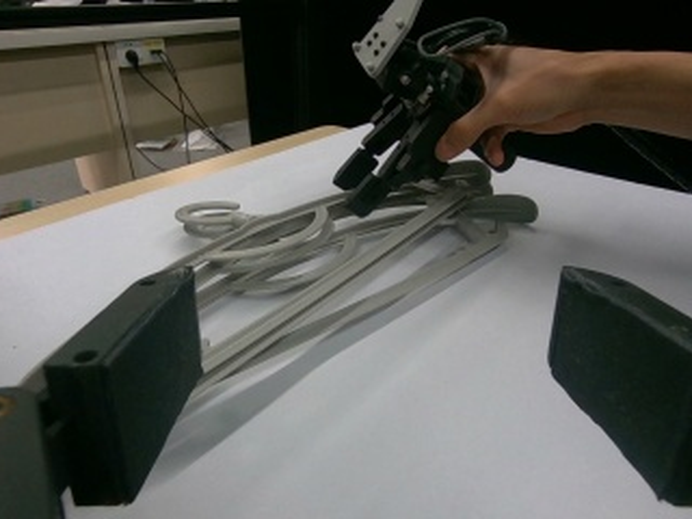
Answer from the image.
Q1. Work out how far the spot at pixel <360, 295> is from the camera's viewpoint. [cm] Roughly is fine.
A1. 34 centimeters.

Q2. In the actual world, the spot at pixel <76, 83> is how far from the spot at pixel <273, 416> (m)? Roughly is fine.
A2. 1.66 meters.

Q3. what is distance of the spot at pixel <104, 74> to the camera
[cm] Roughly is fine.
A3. 156 centimeters.

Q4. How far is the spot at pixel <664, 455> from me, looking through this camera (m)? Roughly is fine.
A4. 0.07 meters.

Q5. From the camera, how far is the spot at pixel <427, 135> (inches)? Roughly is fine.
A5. 14 inches.

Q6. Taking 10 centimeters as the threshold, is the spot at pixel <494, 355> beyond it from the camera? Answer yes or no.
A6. Yes.

